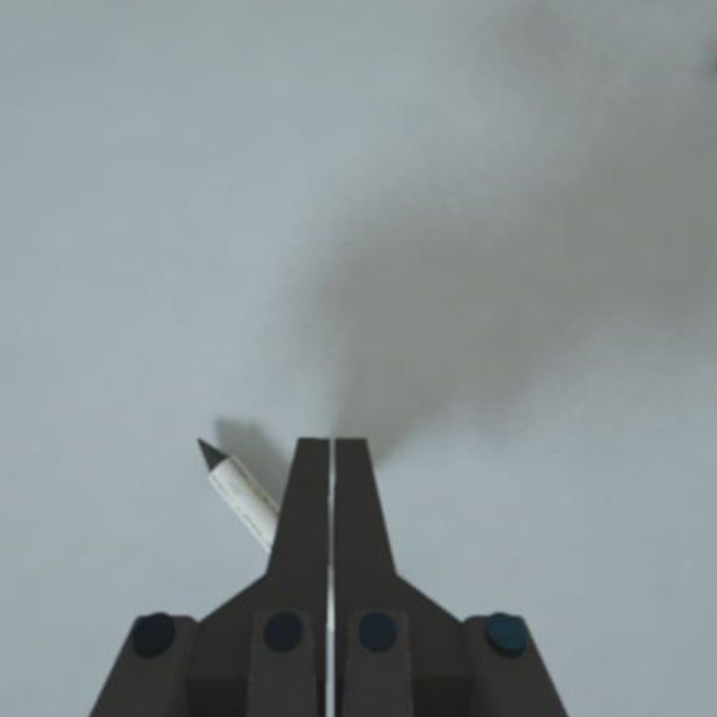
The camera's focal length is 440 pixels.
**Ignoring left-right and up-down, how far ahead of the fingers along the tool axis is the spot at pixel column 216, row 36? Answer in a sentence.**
Depth-wise, along the approach, the spot at pixel column 216, row 36 lies in front of the fingers by 16.7 centimeters.

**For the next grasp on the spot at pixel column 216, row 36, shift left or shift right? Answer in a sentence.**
To grasp the spot at pixel column 216, row 36, the jaws have to slide left.

